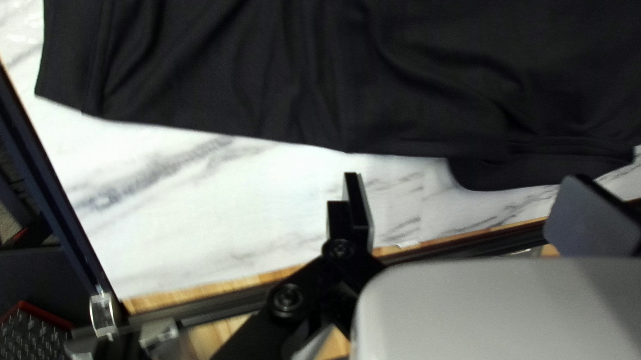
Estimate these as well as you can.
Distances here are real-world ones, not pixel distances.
The direct distance between the spot at pixel x=147, y=270 and the spot at pixel x=433, y=163 works out to 11.2 inches.
The camera is separated from the spot at pixel x=480, y=262 by 3.2 inches.
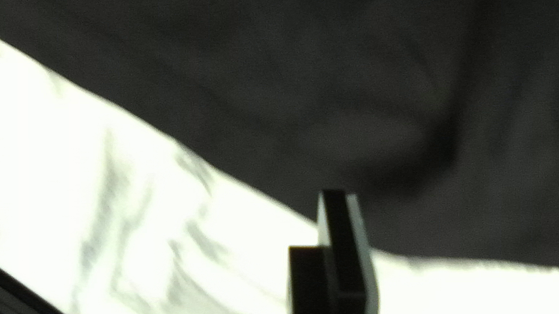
The direct distance between the spot at pixel x=275, y=53 and the spot at pixel x=38, y=21 works out to 3.7 inches.
The camera is separated from the spot at pixel x=379, y=229 by 8.9 inches.
